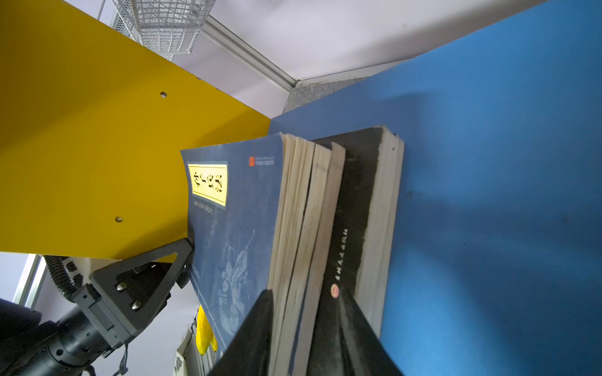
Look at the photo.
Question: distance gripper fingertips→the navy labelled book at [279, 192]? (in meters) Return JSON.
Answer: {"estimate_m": 0.047}

